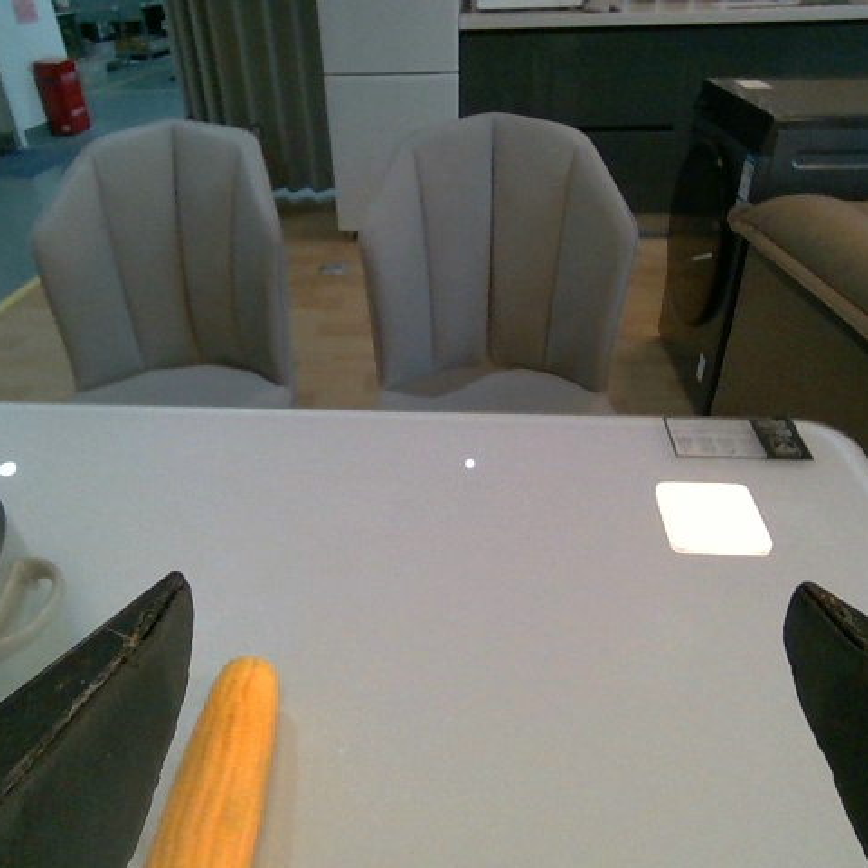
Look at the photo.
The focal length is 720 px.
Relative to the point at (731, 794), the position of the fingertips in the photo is higher.
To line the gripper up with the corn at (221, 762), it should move 0.121 meters left and 0.275 meters down.
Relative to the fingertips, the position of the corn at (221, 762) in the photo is lower.
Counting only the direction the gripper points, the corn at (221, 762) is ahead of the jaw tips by 0.173 meters.
